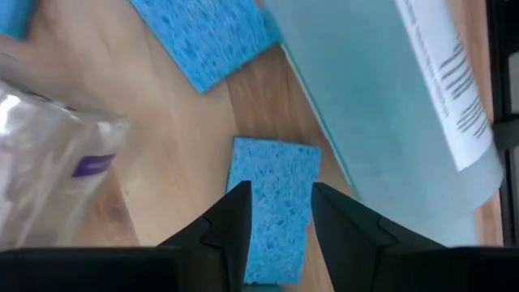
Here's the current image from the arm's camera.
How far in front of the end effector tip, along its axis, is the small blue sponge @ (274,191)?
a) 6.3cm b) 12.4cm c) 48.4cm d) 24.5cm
a
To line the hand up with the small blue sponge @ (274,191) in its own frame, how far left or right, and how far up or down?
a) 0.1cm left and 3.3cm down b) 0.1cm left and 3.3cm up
a
